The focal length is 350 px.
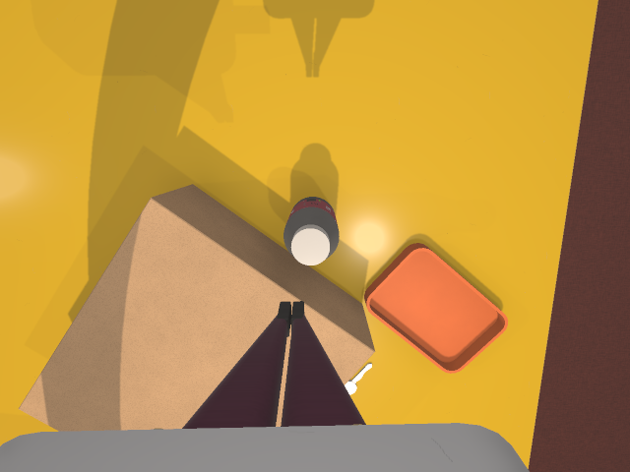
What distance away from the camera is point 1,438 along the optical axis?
0.446 m

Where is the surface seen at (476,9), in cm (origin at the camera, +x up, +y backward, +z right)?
(20.6, -31.6, 14.7)

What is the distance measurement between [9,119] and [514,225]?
0.525 metres

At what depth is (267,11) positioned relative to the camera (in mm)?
318

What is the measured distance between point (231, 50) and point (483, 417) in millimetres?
503

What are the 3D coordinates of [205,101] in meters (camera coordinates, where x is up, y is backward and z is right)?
(0.131, -0.339, -0.107)

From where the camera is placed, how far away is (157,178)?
1.175 ft

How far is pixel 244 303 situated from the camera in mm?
290

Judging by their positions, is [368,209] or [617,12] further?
[617,12]

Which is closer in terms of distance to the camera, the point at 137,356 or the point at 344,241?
the point at 137,356

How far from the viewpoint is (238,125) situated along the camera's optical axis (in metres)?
0.344

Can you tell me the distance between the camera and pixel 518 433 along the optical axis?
43.5cm

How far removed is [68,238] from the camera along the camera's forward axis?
14.80 inches

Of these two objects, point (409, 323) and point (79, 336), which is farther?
point (409, 323)

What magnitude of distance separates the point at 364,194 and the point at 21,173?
0.356 meters

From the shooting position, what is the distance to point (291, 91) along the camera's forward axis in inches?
13.21

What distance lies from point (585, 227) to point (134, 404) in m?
1.189

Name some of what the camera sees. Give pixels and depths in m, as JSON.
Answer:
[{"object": "key", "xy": [352, 383], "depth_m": 0.416}, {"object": "box", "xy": [184, 320], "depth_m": 0.295}, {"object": "bottle", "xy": [311, 231], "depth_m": 0.264}, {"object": "tray", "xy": [434, 309], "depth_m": 0.389}]
